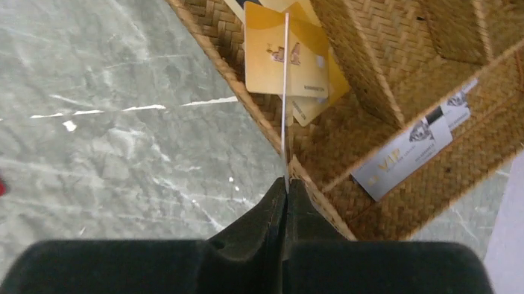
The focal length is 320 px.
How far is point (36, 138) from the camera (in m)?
0.217
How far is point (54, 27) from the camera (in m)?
0.197
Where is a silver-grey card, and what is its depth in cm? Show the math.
Position in the image: (411, 149)
Opposite edges: (363, 187), (446, 122)
Size in pixels = √((446 - 363)² + (187 - 122)²) = 105 px
True size ≈ 10.6 cm
Depth = focal length · true size / size in pixels = 320 · 10.6 / 105 = 32.3 cm
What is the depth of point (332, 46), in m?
0.258
